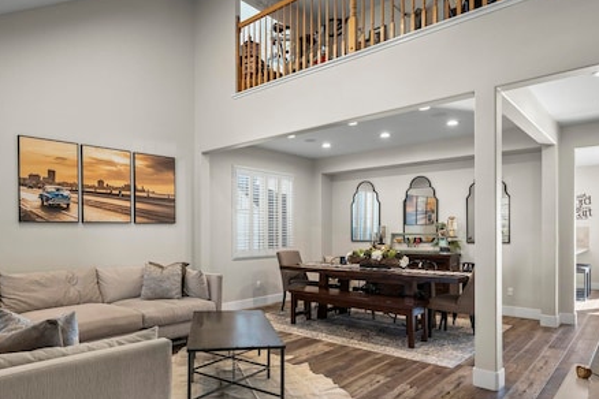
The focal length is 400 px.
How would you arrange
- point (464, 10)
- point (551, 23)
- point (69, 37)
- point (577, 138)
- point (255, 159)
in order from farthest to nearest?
point (255, 159) → point (577, 138) → point (69, 37) → point (464, 10) → point (551, 23)

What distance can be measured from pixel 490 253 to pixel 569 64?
4.73ft

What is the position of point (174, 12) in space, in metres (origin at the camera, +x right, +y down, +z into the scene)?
(-1.79, -2.61, 5.71)

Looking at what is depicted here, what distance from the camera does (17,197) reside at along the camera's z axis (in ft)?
13.3

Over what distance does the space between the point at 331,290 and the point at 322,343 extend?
1428 millimetres

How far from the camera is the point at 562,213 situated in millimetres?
5469

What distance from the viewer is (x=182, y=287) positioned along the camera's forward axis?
4.63 m

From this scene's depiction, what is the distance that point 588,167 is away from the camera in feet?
29.3

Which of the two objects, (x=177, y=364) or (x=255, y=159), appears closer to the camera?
(x=177, y=364)

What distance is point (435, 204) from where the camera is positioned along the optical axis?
6.90m

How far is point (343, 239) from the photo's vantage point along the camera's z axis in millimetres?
7991

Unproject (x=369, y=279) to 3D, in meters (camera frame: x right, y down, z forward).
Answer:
(0.82, 0.96, 4.72)

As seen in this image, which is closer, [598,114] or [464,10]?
[464,10]

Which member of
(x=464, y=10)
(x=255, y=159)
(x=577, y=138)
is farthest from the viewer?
(x=255, y=159)

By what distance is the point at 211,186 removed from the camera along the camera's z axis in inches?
234

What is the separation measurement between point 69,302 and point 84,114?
7.29 feet

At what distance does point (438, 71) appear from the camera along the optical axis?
3.57m

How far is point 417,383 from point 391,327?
1.86 meters

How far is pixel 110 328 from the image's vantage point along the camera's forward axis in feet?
11.4

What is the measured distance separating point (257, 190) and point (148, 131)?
7.16ft

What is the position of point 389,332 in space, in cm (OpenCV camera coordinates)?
(108, 165, 485)

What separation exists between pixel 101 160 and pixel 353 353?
3685mm

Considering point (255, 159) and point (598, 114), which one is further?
point (255, 159)
